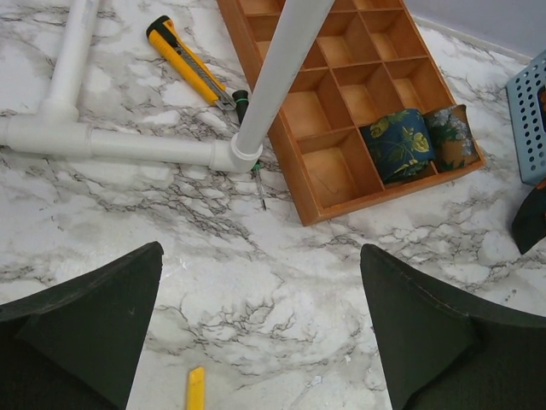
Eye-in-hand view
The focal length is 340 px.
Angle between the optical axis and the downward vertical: 24 degrees
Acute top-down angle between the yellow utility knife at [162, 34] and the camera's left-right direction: 49 degrees
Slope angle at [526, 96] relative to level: 81 degrees
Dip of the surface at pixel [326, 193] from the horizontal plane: 2 degrees
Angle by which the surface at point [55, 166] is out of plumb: 90 degrees
